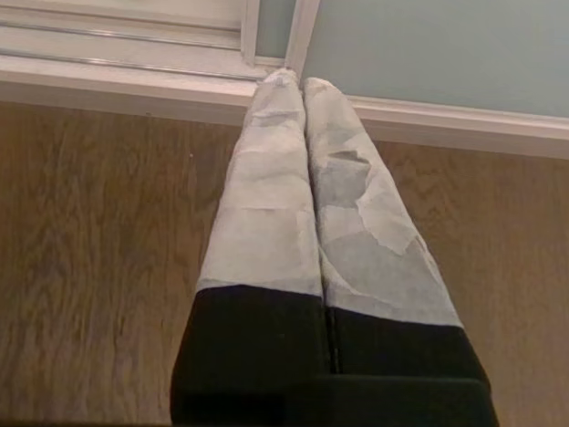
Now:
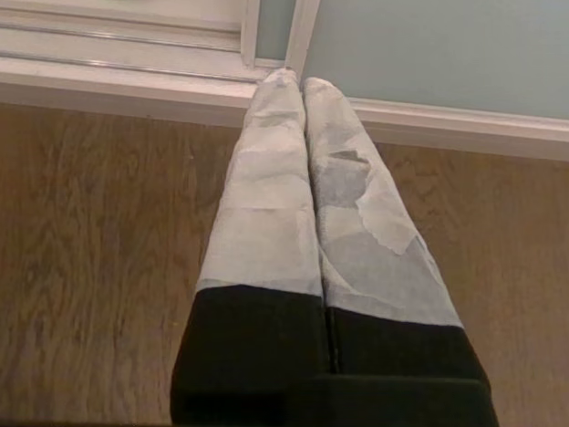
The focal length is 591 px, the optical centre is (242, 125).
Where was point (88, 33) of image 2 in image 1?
[88, 31]
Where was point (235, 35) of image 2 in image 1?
[235, 33]
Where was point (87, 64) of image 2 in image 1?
[88, 62]
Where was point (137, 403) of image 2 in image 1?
[136, 402]
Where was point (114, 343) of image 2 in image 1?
[114, 342]
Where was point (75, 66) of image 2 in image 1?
[74, 64]
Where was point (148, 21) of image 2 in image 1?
[147, 19]
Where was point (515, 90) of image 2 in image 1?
[516, 88]
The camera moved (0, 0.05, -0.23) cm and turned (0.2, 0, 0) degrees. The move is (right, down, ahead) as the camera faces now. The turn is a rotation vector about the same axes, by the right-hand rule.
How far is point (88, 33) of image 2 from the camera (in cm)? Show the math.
Match in image 1: (88, 31)
Lens distortion: small
Corrected for the turn = (88, 31) rotated by (-0.2, 0, 0) degrees = (88, 33)
Disparity in x = 88 - 88 = 0 px, too small to triangulate
Estimated depth ≈ 72.9 cm
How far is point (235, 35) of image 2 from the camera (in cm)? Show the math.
Match in image 1: (235, 33)
Lens distortion: small
Corrected for the turn = (235, 33) rotated by (-0.2, 0, 0) degrees = (235, 35)
Disparity in x = 235 - 235 = 0 px, too small to triangulate
Estimated depth ≈ 73.9 cm
